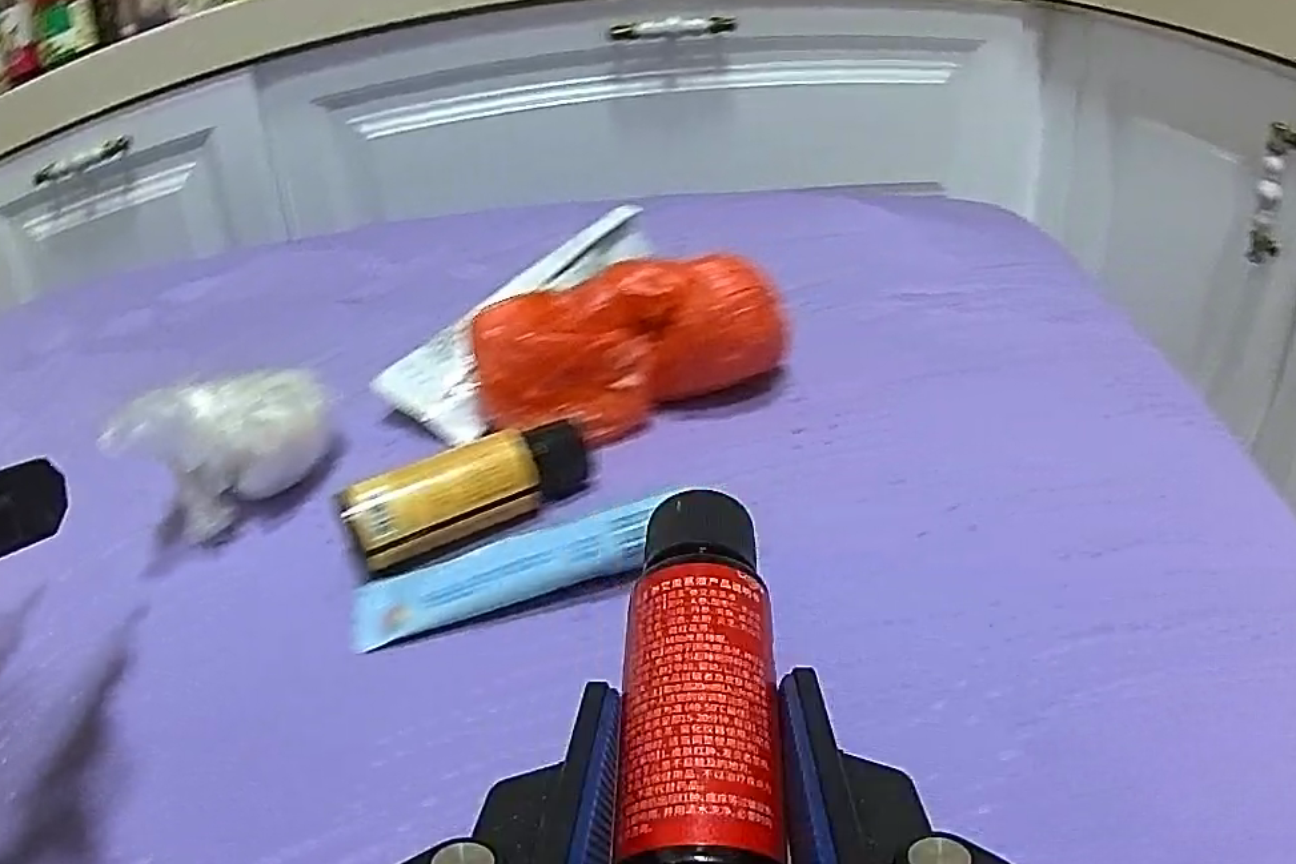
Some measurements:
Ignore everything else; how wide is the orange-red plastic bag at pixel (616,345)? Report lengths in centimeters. 5cm
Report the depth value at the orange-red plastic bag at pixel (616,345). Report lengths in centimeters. 25cm
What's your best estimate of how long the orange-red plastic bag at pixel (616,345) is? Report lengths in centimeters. 10cm
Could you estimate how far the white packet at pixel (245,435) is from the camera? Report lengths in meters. 0.21m
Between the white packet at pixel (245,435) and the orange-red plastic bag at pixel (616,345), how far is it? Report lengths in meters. 0.12m
